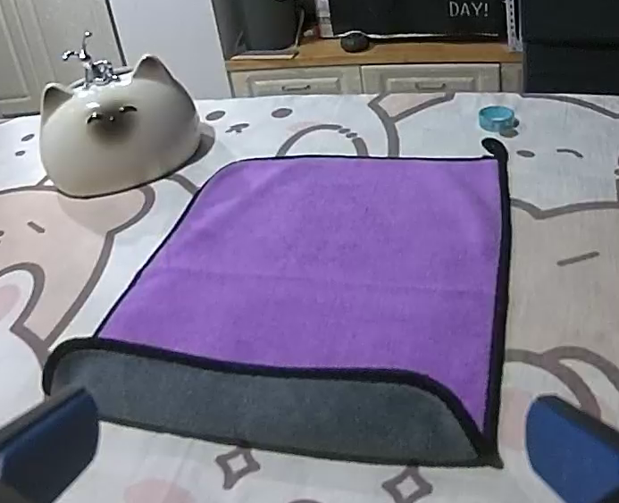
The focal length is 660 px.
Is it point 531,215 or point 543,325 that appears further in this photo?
point 531,215

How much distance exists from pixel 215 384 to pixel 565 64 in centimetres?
112.8

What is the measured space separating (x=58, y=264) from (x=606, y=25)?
43.74 inches

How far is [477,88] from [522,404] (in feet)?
6.571

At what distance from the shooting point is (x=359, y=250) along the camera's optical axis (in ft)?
1.736

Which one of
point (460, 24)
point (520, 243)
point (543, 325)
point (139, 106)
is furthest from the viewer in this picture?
point (460, 24)

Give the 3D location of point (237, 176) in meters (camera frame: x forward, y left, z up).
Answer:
(0.651, 0.071, 0.074)

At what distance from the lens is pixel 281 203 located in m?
0.601

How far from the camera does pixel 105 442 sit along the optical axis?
410 millimetres

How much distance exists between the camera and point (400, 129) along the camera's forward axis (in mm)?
688

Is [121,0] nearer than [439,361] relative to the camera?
No

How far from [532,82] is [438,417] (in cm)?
111.4

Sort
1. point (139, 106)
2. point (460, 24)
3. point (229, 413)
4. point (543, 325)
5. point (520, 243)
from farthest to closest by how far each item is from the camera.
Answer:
1. point (460, 24)
2. point (139, 106)
3. point (520, 243)
4. point (543, 325)
5. point (229, 413)

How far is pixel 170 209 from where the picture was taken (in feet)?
2.078

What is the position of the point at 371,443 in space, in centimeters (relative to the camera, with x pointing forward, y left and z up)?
(36.8, -3.5, -11.0)

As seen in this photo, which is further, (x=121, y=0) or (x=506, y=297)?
(x=121, y=0)

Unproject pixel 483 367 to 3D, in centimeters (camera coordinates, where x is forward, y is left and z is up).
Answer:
(41.1, -11.1, -7.4)

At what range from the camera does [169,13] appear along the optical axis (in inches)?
91.83

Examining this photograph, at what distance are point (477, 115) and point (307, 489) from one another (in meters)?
0.453

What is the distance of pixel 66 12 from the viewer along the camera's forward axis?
2.449 meters

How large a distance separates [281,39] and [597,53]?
141.3 cm

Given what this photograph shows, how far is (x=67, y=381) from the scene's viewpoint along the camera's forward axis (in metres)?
0.427

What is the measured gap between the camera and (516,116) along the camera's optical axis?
676 mm
